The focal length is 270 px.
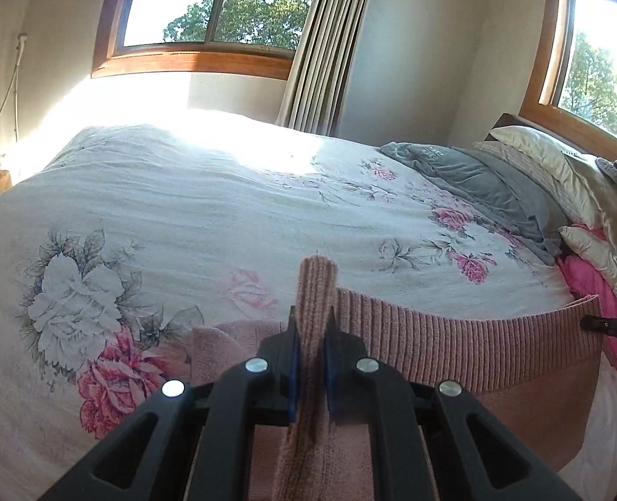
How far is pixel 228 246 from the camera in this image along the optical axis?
1.159 feet

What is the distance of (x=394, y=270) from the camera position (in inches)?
16.99

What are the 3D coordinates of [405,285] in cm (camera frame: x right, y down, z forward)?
(15.6, 5.6, 41.1)

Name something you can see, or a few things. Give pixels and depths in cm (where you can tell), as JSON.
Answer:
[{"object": "grey blanket", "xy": [485, 186], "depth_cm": 81.6}, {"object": "bedspread", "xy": [222, 207], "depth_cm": 41.6}, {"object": "window", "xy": [205, 6]}]

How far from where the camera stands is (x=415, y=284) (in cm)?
41.3

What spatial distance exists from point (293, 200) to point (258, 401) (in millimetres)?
472

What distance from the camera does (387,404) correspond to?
6.1 centimetres

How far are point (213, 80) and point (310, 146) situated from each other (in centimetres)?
100.3

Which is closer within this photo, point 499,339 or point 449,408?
point 449,408

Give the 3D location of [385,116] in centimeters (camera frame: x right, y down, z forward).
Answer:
(53.1, -92.3, 163.8)

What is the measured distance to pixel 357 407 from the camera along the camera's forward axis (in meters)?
0.070

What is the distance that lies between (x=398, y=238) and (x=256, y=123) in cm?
74.4

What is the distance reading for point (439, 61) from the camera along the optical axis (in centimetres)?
140.7

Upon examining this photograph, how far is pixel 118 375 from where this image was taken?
0.592ft

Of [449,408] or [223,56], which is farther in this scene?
[223,56]

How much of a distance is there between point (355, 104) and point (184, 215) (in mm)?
1561

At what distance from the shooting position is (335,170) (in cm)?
79.3
